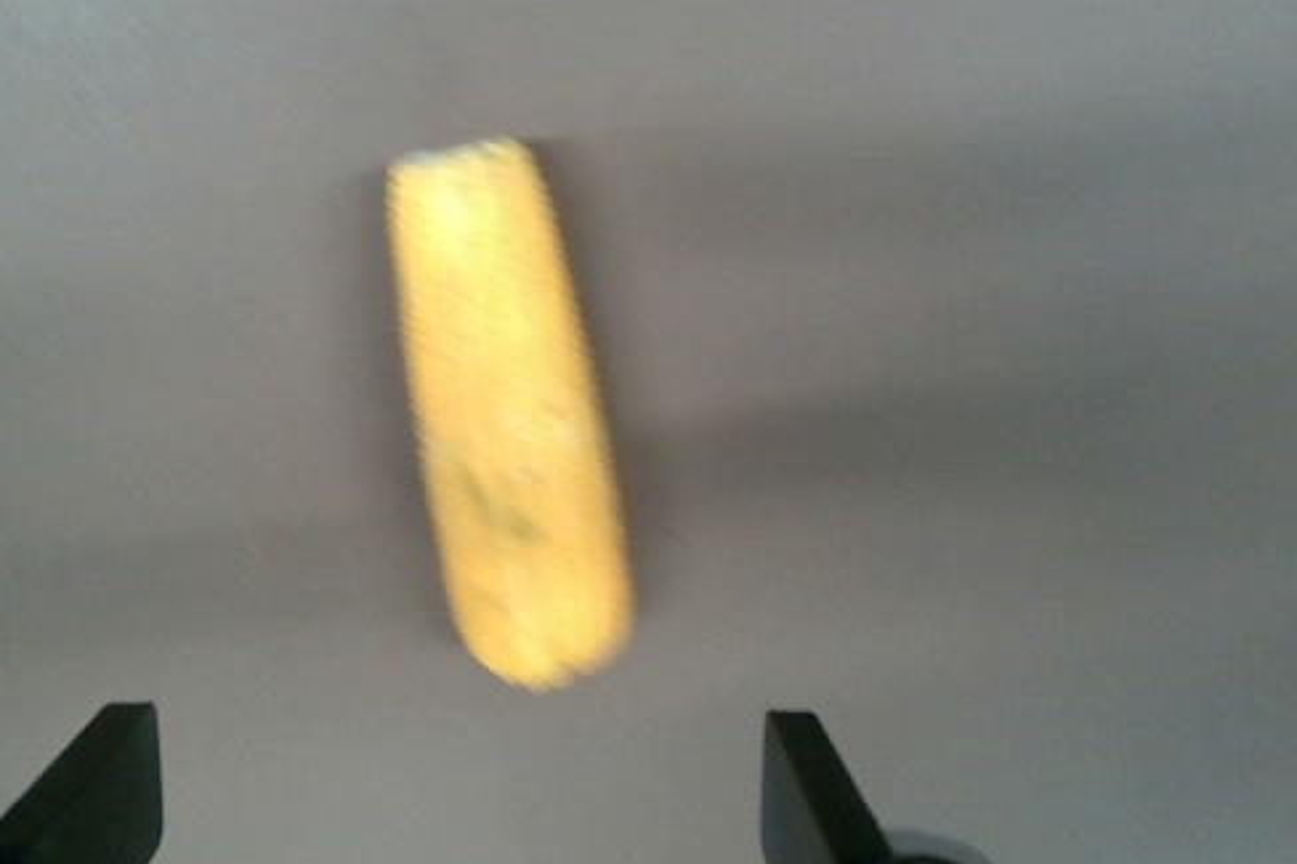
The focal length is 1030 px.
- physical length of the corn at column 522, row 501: 152 mm.
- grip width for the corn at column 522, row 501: 48 mm.
